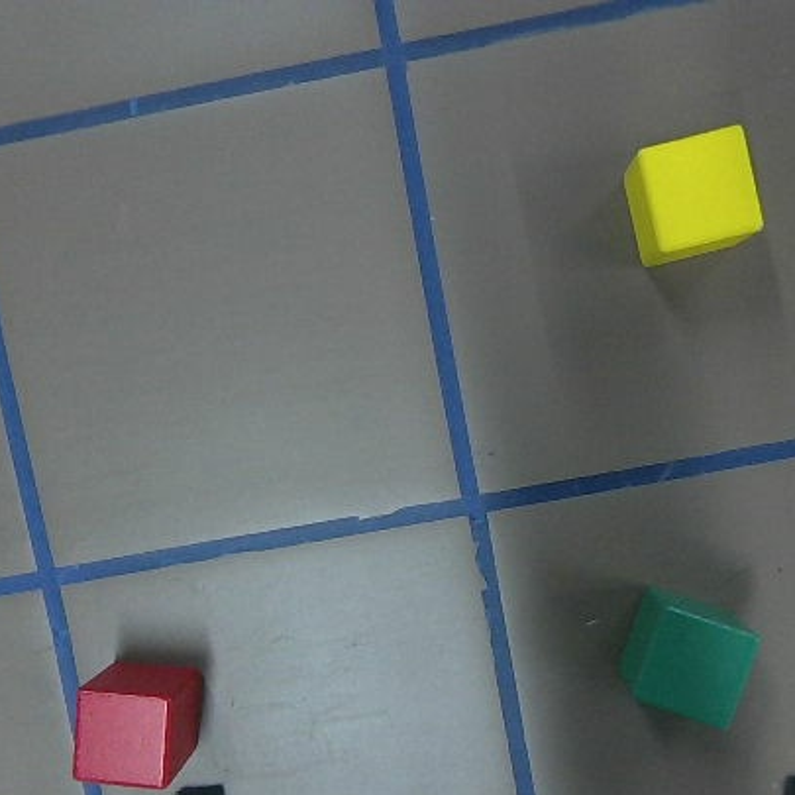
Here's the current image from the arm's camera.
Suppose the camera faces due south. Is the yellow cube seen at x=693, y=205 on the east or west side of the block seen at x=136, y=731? west
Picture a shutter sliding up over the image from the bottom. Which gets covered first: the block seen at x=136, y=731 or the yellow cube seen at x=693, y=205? the block
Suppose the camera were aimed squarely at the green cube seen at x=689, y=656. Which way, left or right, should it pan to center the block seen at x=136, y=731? left
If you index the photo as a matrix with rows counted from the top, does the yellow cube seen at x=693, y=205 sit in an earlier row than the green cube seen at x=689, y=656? yes
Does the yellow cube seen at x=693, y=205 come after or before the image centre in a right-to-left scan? before
